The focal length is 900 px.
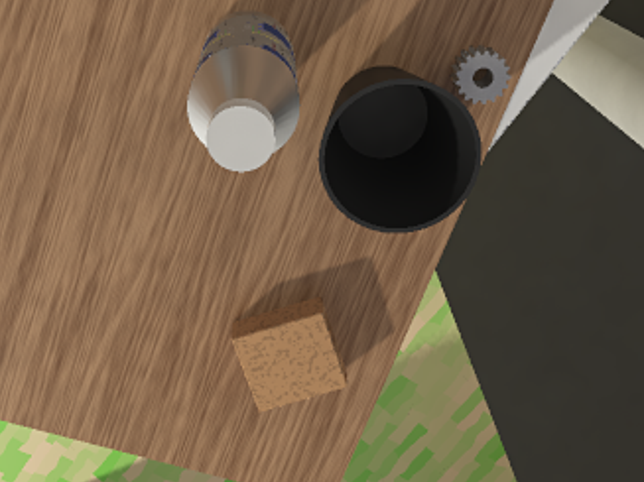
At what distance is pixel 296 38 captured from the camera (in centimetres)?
53.3

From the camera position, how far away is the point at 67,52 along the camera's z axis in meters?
0.529

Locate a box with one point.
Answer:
(288,355)

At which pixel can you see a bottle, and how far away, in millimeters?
[245,91], 403 millimeters

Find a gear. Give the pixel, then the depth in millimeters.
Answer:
[487, 81], 540 millimeters

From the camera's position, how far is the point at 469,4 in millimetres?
530

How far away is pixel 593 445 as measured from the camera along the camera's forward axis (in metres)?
0.764

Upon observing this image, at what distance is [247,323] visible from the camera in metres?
0.602

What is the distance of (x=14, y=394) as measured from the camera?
625mm

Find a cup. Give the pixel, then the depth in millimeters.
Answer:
[398, 152], 562 millimeters

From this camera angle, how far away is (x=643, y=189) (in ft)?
2.920
